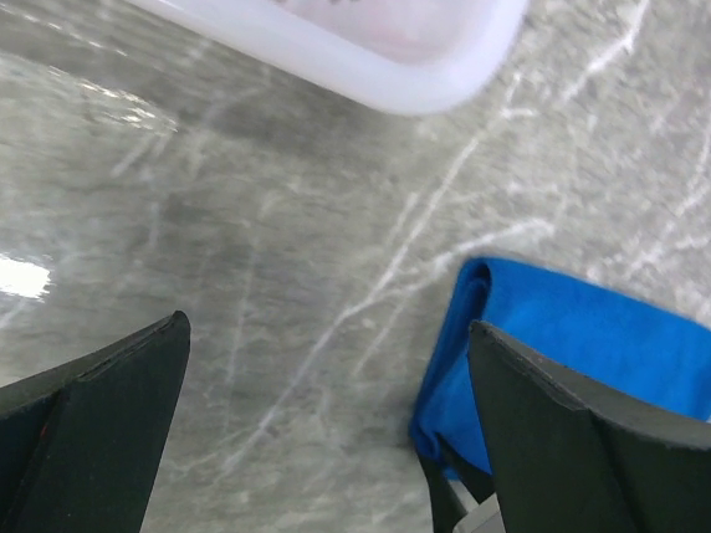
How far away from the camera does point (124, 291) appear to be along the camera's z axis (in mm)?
214

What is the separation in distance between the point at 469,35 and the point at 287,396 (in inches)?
7.73

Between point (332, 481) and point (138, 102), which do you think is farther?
point (332, 481)

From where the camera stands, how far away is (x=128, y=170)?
0.669 ft

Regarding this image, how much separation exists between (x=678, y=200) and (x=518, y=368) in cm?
35.3

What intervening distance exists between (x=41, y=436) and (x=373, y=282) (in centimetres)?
20.3

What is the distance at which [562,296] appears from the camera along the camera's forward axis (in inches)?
12.13

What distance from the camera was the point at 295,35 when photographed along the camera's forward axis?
120 mm

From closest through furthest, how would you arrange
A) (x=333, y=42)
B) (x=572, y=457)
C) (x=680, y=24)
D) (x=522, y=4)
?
(x=572, y=457) → (x=333, y=42) → (x=522, y=4) → (x=680, y=24)

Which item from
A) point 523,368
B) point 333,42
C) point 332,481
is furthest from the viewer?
point 332,481

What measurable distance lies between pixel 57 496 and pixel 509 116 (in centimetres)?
27.9

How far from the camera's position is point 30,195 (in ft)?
0.624

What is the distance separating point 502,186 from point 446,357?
0.109 meters

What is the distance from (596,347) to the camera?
0.344 metres

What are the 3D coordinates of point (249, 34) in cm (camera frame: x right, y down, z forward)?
(-2.5, -5.6, 11.6)

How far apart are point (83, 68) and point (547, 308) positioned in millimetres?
273

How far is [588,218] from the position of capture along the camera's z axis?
336mm

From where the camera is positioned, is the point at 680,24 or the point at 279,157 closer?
the point at 279,157

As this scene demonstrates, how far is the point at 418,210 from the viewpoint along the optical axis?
27.3 cm

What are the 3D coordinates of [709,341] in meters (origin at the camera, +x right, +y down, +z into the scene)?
(0.295, 0.062, 0.407)

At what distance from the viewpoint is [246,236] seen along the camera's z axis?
0.233m

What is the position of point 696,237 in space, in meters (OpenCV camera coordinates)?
(0.279, -0.023, 0.399)

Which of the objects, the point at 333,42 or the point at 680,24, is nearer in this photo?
the point at 333,42
